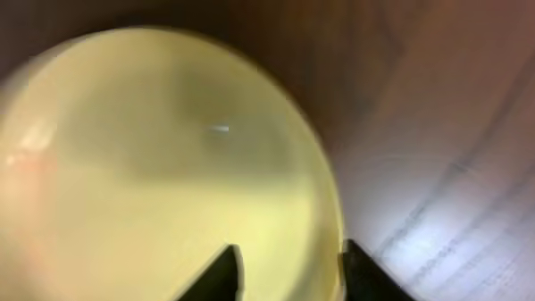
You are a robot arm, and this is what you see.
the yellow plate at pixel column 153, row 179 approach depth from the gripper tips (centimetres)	5.9
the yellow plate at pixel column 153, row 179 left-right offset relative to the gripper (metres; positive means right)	-0.067
